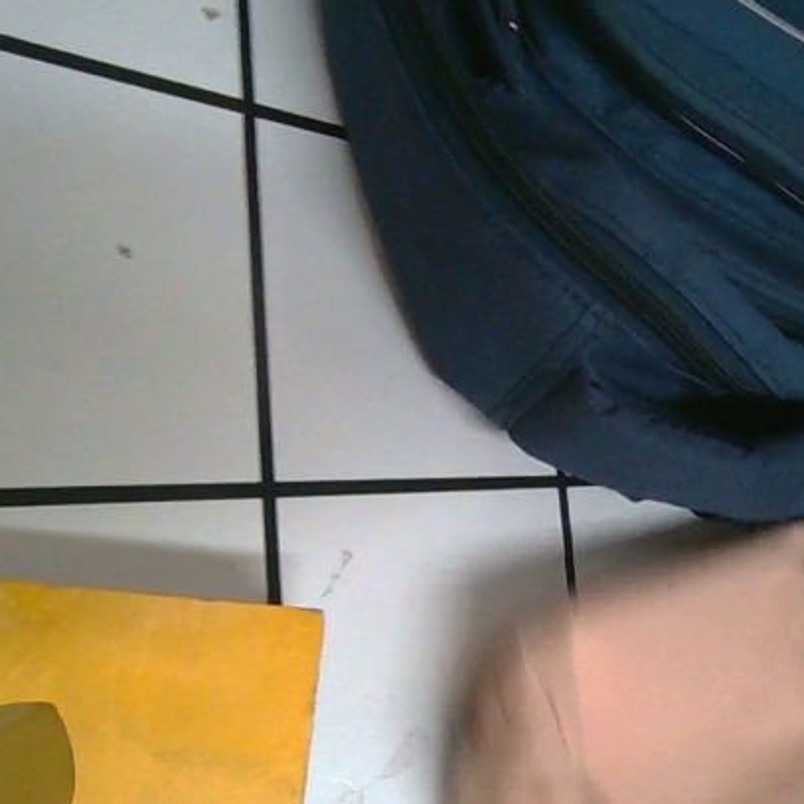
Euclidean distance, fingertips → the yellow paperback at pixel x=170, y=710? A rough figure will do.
0.09 m.
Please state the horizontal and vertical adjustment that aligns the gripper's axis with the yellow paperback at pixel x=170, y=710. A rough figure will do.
0.06 m left, then 0.04 m down.
